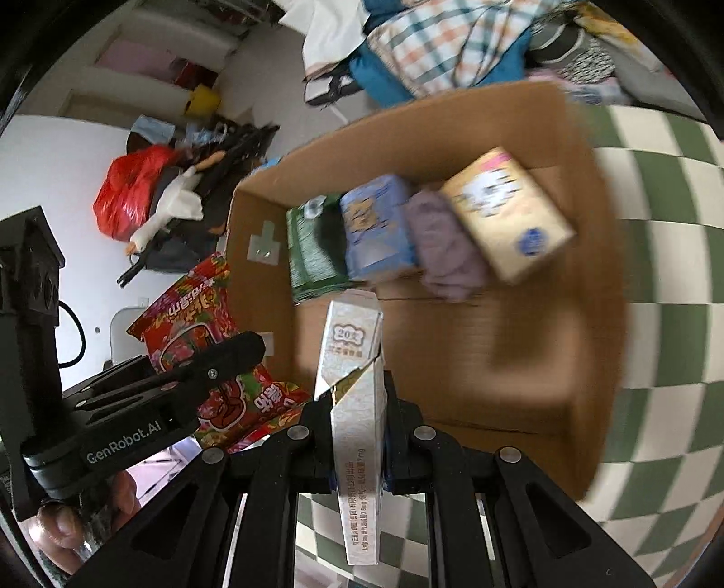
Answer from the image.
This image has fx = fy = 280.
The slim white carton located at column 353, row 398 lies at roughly 2.9 in from the camera.
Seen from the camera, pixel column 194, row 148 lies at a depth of 56.7 in.
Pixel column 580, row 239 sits 6.4 in from the camera.
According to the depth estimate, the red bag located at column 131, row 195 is 45.1 in from the camera.
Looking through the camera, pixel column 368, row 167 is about 9.5 in away.
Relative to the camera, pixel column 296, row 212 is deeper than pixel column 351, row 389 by 8.3 in.
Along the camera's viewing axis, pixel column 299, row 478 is 2.5 in out.
